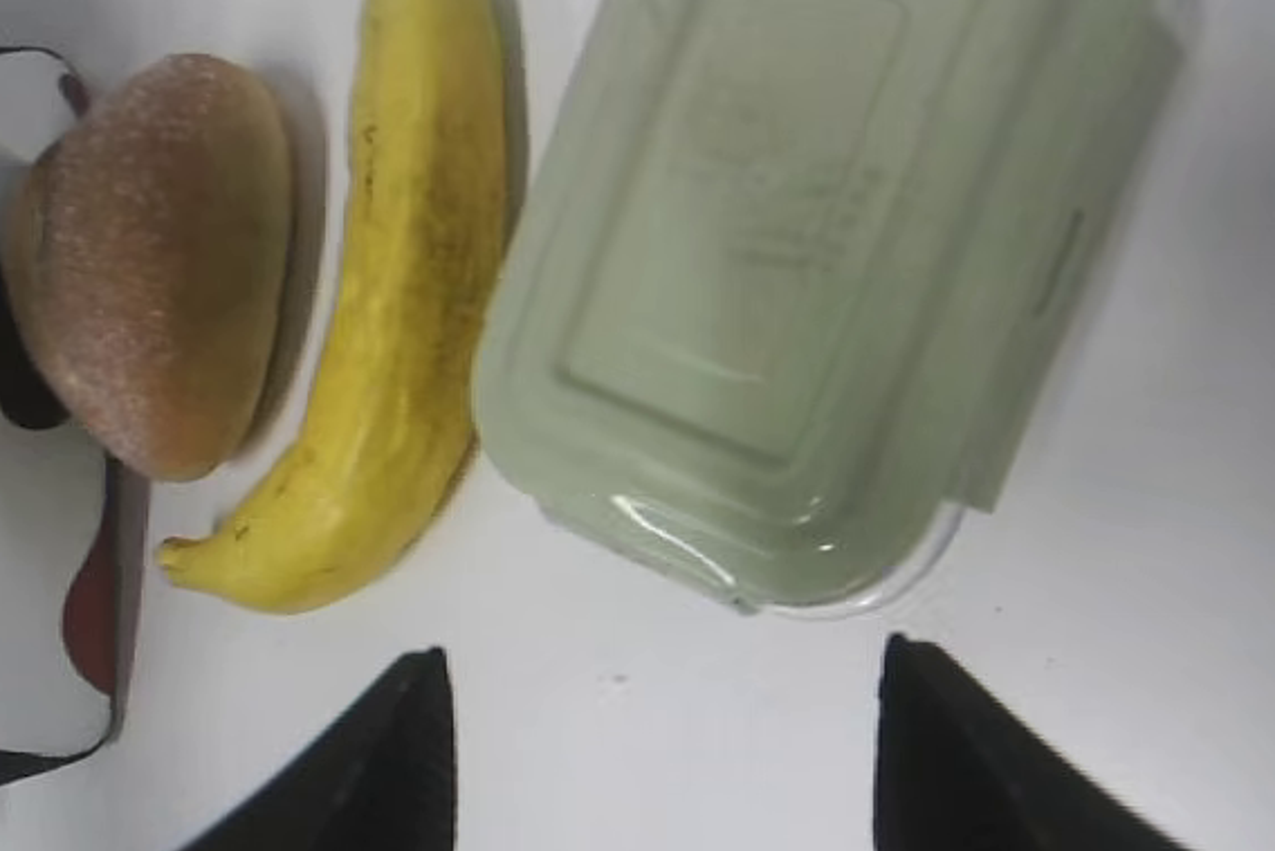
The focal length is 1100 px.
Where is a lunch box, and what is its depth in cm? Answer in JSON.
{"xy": [824, 286], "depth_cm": 18.7}
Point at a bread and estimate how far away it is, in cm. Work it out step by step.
Pixel: (153, 261)
Endpoints: (116, 456), (173, 56)
Apparent size = √((173 − 116)² + (456 − 56)²) = 404 px
Real size ≈ 10.7 cm
Distance = focal length × real size / apparent size = 1100 × 10.7 / 404 = 29.1 cm
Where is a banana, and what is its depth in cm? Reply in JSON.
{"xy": [400, 328], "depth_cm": 25.9}
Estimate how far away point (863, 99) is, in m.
0.188
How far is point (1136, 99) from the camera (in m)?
0.180
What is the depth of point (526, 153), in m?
0.286
